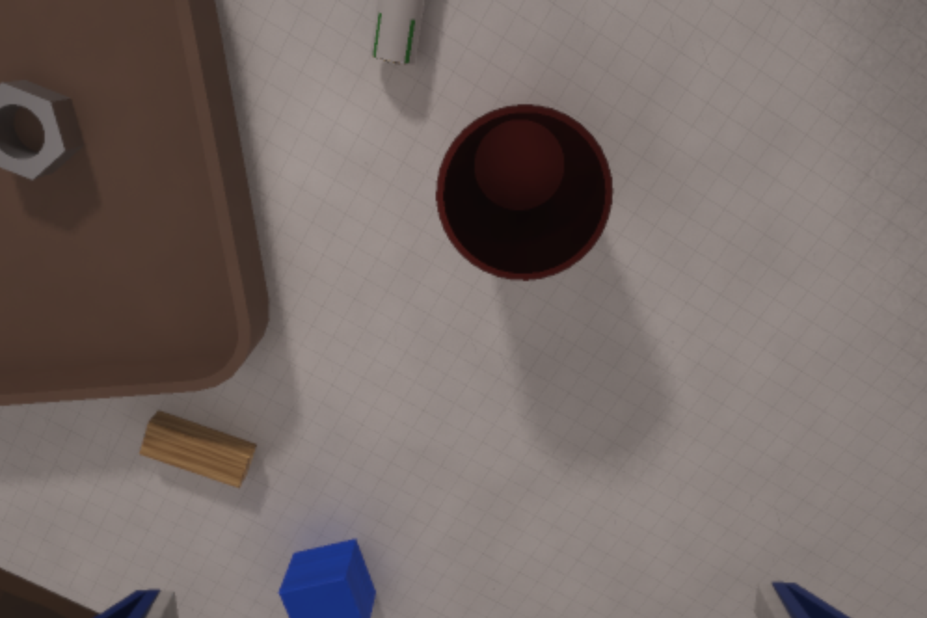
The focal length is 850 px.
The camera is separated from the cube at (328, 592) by 46 centimeters.
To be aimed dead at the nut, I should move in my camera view up.
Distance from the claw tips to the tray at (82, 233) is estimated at 38 centimeters.
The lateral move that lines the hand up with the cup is 3 centimeters right.
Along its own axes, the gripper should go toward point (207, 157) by 12 centimeters left and 3 centimeters up.
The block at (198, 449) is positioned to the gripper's left.
